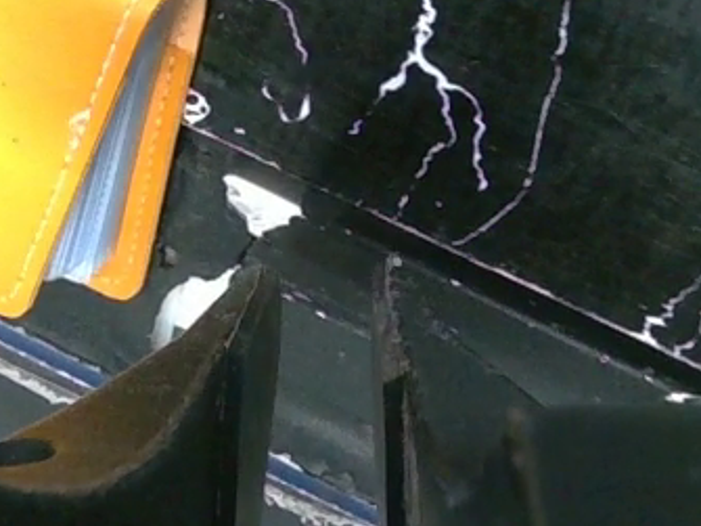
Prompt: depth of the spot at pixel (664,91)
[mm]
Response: 127

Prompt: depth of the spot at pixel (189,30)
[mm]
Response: 137

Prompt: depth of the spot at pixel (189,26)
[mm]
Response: 137

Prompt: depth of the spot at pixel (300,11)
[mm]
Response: 136

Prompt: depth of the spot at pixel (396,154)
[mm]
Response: 145

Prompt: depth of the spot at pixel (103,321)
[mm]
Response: 187

